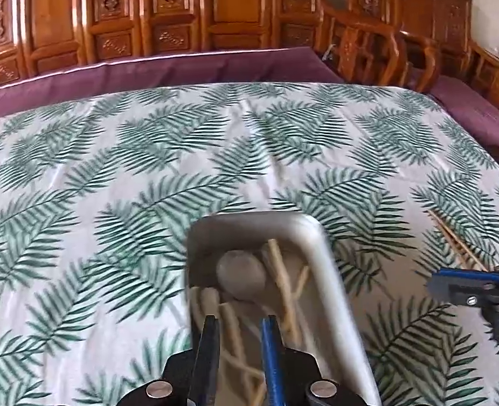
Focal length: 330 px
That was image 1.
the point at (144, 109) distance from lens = 553 millimeters.
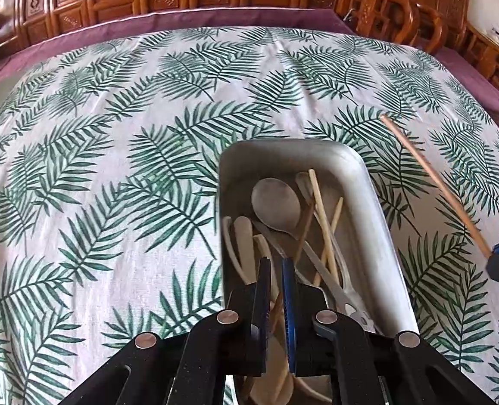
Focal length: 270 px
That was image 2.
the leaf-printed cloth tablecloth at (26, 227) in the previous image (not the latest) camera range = 340 millimeters.
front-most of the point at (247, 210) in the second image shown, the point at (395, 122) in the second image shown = The point at (247, 210) in the second image shown.
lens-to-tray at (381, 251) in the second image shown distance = 182 millimeters.
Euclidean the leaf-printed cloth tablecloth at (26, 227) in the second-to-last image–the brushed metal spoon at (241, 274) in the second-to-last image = 270 millimeters.
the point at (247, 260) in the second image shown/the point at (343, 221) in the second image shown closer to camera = The point at (247, 260) in the second image shown.
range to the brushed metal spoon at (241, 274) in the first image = 298 millimeters.
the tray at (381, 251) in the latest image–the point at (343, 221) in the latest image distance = 59 millimeters.
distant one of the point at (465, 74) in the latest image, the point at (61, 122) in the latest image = The point at (465, 74) in the latest image.
